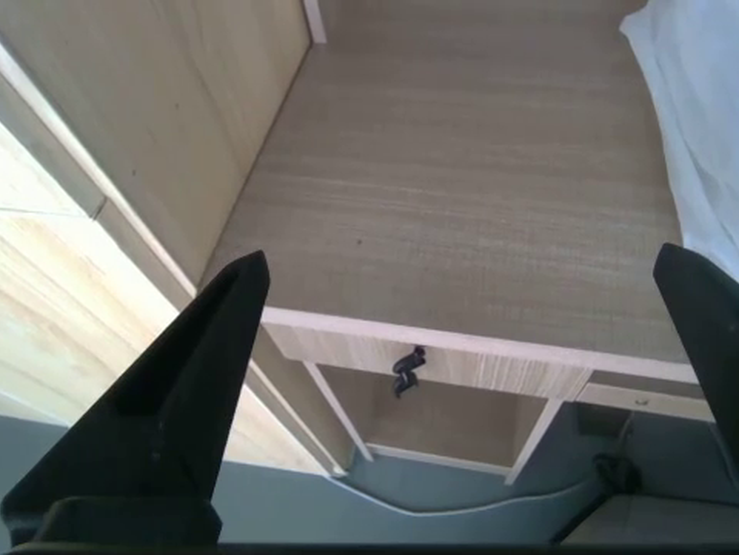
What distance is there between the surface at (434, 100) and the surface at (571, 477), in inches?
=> 29.8 inches
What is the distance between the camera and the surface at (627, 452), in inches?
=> 35.7 inches
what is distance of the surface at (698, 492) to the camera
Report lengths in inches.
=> 33.7 inches
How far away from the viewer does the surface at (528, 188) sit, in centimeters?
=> 40.7 centimeters
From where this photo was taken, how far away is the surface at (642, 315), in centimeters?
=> 33.9 centimeters
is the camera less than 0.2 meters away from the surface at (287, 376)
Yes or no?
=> no
